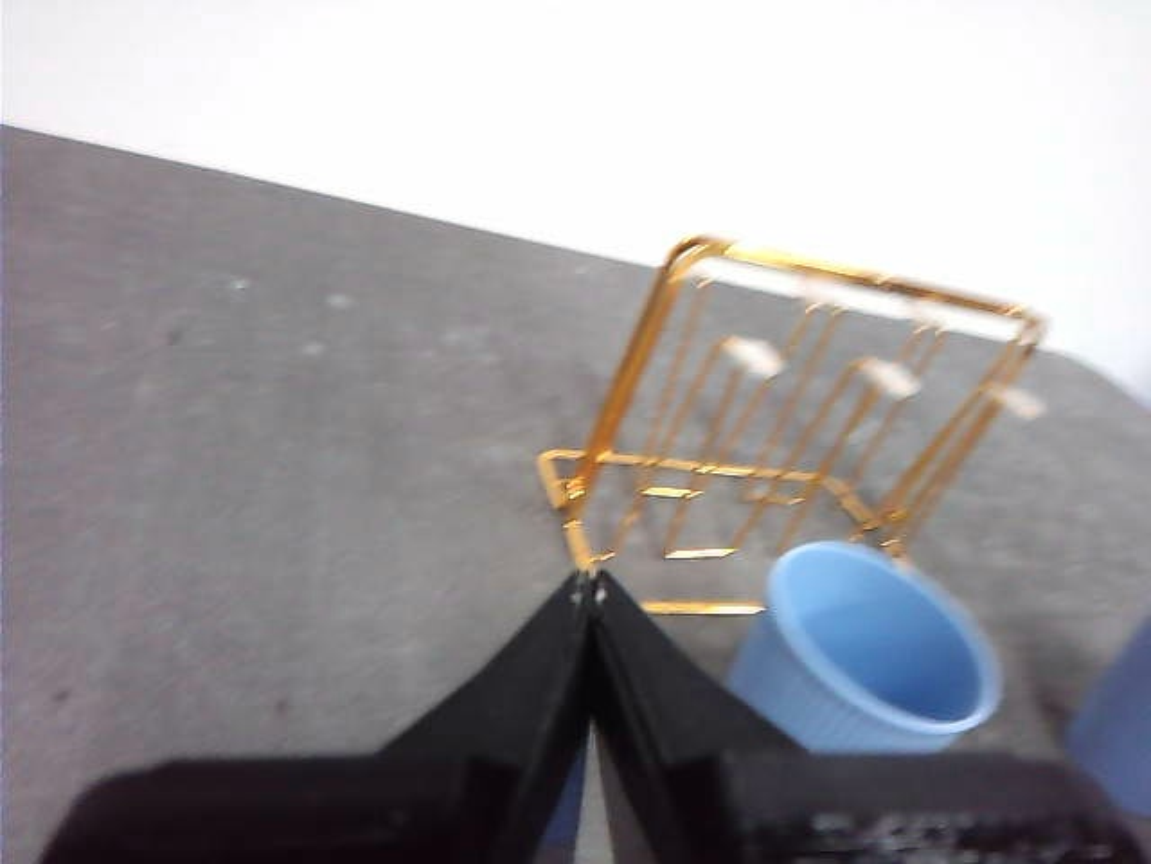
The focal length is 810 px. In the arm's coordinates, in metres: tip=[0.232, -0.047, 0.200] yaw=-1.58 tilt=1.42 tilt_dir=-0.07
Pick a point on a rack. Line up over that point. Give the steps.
Rack: at (864, 278)
Going straight down, the gripper lands: below the picture
Error right in the picture ~ 0.140 m
Error up in the picture ~ 0.277 m
Picture right, in the arm's axes = (cos(yaw), sin(yaw)) = (cos(-1.58), sin(-1.58)) = (-0.009, -1.000)
Picture up, in the arm's axes = (-sin(yaw), cos(yaw)) = (1.000, -0.009)
Move = error right * picture right + error up * picture up = 0.140 * (-0.009, -1.000) + 0.277 * (1.000, -0.009) = (0.276, -0.142) m
New position = tip + move = (0.232, -0.047) + (0.276, -0.142) = (0.508, -0.189) m
Distance to move = sqrt(0.276**2 + (-0.142)**2) = 0.310 m
Lined up before moving (within 0.02 m)? 0.310 >= 0.02, so no
